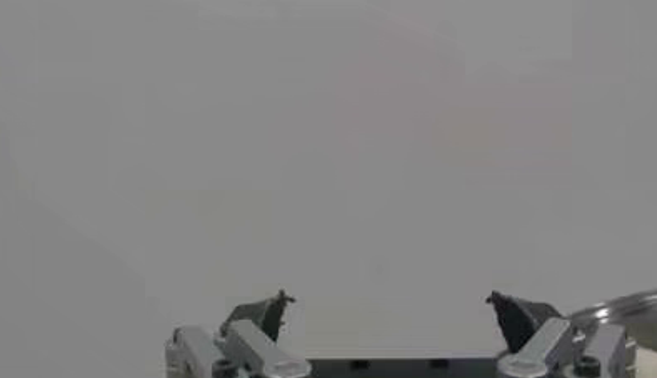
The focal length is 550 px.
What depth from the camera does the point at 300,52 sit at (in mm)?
655

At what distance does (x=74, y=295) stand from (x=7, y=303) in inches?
3.11

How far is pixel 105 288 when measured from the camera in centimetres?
66.7

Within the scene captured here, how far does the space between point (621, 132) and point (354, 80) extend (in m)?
0.332

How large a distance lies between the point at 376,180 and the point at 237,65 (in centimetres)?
21.4

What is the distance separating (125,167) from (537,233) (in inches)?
19.62

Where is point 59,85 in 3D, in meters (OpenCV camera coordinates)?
(-0.317, -0.122, 0.663)

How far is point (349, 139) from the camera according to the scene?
2.149 ft

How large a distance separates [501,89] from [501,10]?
96 millimetres

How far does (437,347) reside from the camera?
65.2cm

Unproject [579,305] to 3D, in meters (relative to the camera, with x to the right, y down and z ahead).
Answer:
(0.304, 0.141, 0.647)

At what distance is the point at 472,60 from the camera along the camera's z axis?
65.1 centimetres

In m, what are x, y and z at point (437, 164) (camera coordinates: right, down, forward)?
(0.132, -0.030, 0.652)

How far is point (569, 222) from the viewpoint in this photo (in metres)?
0.648

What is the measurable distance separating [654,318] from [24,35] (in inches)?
29.38

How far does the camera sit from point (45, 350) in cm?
67.0

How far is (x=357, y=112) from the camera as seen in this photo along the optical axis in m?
0.655

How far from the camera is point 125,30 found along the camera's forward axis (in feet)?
2.163
